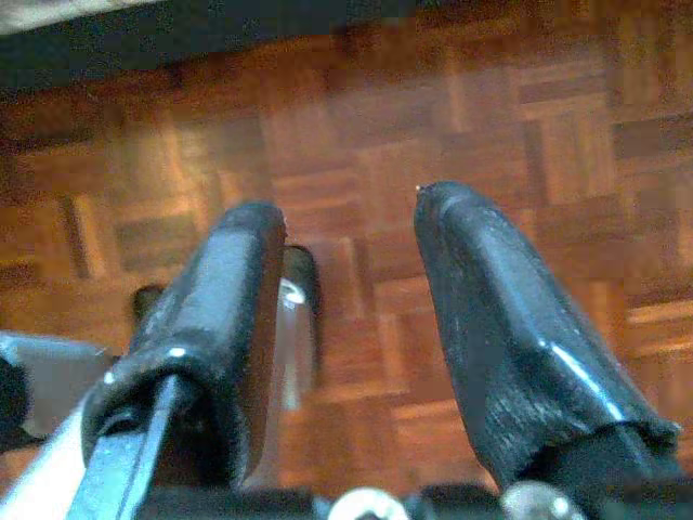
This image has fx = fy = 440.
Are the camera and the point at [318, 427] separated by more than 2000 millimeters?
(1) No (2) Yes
(1) No
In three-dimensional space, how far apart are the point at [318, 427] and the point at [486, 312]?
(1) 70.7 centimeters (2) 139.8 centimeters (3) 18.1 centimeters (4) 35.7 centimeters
(1) 70.7 centimeters
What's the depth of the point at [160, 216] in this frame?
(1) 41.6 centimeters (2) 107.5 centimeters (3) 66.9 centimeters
(3) 66.9 centimeters
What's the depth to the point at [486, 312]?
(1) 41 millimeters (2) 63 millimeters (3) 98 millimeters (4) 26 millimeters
(2) 63 millimeters
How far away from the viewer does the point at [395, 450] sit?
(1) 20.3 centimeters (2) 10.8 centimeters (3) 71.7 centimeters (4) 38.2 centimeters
(3) 71.7 centimeters
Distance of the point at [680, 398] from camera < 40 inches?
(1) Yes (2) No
(1) Yes
